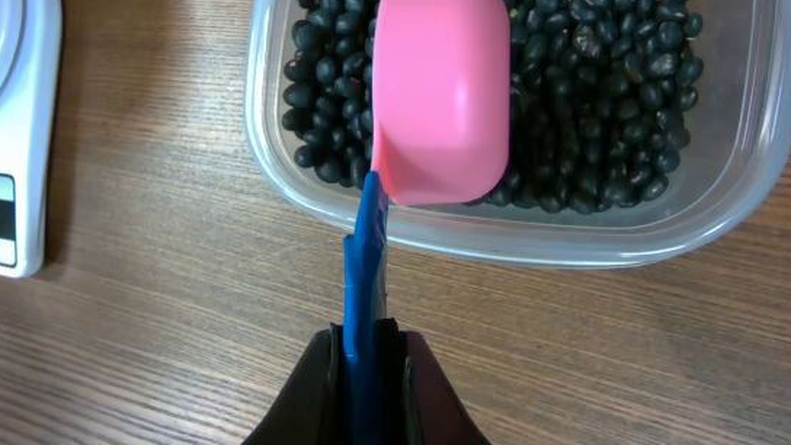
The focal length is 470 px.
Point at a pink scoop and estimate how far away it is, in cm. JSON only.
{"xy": [442, 21], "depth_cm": 12.3}
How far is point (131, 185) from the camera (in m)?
0.270
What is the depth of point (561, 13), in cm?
17.4
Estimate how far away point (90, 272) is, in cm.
27.8
